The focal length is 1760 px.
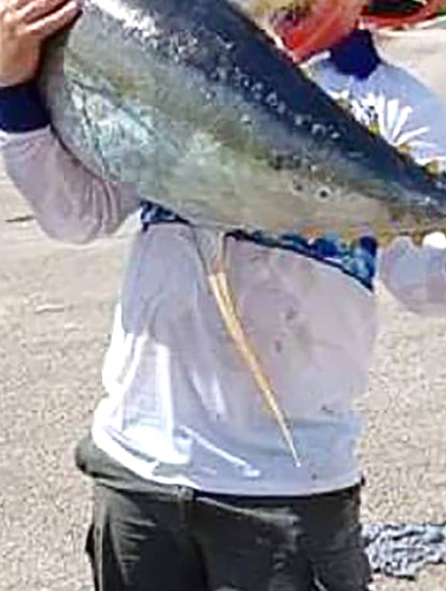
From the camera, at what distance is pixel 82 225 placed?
9.76ft

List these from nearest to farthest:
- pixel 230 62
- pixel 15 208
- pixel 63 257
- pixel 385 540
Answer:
pixel 230 62 < pixel 385 540 < pixel 63 257 < pixel 15 208

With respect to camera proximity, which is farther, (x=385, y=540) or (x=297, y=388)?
(x=385, y=540)

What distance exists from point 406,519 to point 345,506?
10.3ft

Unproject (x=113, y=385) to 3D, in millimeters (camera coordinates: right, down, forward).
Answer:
(-187, 153, 3005)

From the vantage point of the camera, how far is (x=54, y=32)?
266 centimetres

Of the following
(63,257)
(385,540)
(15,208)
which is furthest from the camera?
(15,208)

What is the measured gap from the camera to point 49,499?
257 inches

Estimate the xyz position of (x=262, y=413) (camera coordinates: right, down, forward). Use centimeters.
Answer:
(6, 19, 285)

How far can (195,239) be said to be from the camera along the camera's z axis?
9.32 ft

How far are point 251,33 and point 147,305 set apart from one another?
53 centimetres

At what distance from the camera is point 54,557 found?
5.81 metres

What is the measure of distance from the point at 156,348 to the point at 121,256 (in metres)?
10.0

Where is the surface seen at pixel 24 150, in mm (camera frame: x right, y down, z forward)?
(-314, -229, 2830)

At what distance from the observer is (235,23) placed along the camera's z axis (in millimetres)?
2623

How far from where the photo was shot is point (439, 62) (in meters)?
39.2

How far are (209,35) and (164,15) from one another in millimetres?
72

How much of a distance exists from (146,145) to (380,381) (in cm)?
566

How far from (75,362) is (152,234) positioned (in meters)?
6.26

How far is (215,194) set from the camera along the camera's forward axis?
261cm

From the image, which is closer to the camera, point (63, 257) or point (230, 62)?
point (230, 62)

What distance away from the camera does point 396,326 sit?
9.37m

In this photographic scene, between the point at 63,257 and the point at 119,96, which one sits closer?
the point at 119,96
